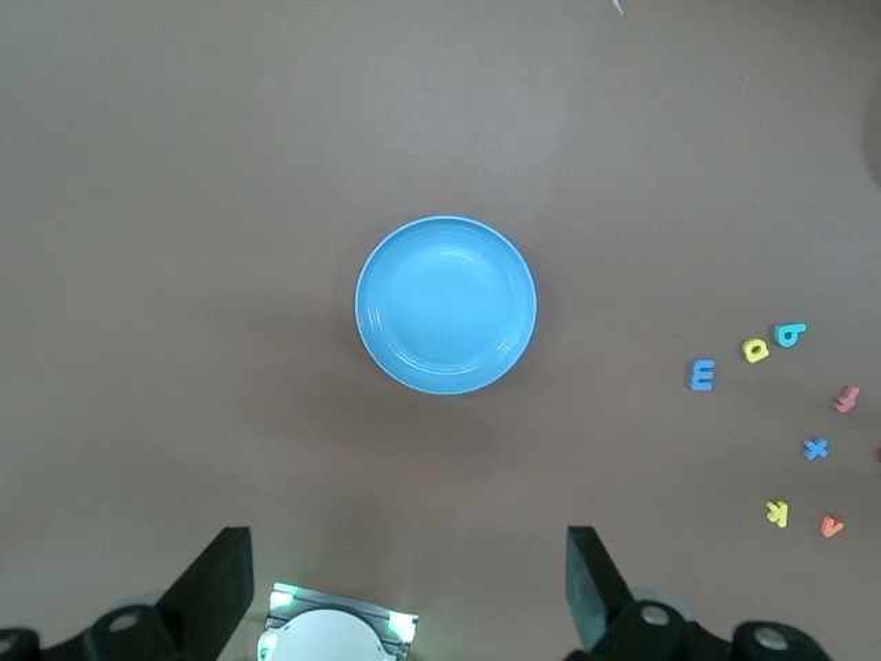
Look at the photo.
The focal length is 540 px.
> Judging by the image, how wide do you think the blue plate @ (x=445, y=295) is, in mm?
About 197mm.
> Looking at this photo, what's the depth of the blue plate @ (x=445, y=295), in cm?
It's about 59.5cm away.
